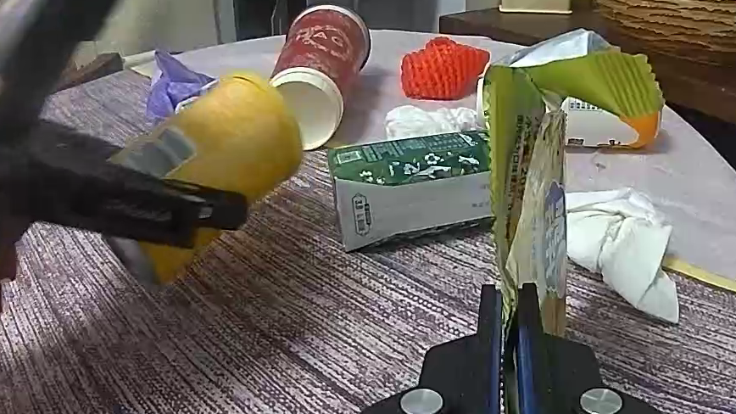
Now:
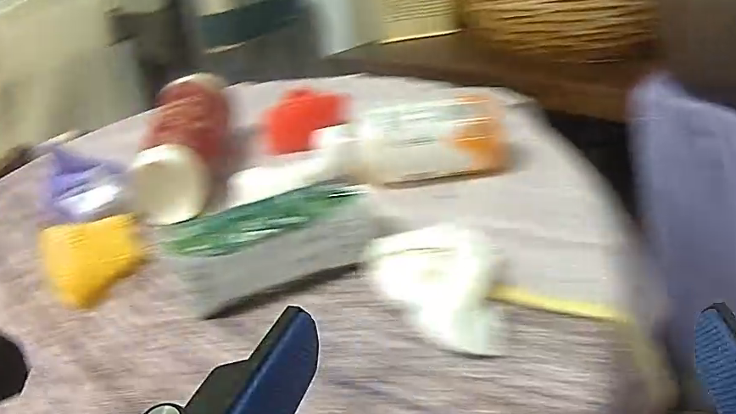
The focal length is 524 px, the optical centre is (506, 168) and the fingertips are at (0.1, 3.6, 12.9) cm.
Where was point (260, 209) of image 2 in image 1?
[425, 147]
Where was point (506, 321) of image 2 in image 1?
[679, 292]
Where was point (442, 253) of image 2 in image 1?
[621, 218]
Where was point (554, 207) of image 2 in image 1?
[700, 193]
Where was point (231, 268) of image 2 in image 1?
[397, 201]
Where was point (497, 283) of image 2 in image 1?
[669, 255]
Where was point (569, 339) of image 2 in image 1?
out of view
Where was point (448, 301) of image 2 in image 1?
[635, 264]
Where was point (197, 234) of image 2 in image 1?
[357, 160]
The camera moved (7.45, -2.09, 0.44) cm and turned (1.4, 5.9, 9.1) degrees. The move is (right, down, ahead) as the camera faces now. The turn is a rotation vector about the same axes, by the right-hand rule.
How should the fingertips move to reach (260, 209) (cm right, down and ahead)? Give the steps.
Same point in image 1: (425, 147)
Lens distortion: too large to triangulate
Estimated depth ~ 28.2 cm
Right of the camera ~ -14.4 cm
Down from the camera ~ 2.4 cm
From the fingertips = (right, down, depth) - fingertips = (-14.4, 2.4, 28.2) - (0.1, 3.6, 12.9) = (-14.5, -1.2, 15.3) cm
Between the fingers? no
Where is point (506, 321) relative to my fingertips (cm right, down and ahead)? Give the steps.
Same point in image 1: (679, 292)
Lens distortion: too large to triangulate
Estimated depth ~ 26.8 cm
Right of the camera ~ 0.0 cm
Down from the camera ~ 8.1 cm
From the fingertips = (right, down, depth) - fingertips = (0.0, 8.1, 26.8) - (0.1, 3.6, 12.9) = (-0.1, 4.5, 13.9) cm
Between the fingers? no
